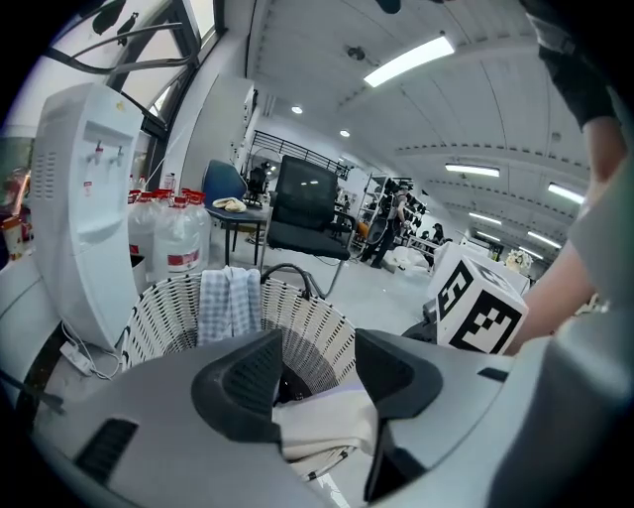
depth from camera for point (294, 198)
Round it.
103 centimetres
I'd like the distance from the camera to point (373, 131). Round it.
274 centimetres
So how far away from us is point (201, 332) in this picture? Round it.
29 centimetres
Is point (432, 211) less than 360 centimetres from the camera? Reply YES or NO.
NO
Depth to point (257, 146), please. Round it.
556 centimetres
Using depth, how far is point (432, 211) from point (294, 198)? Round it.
579 centimetres
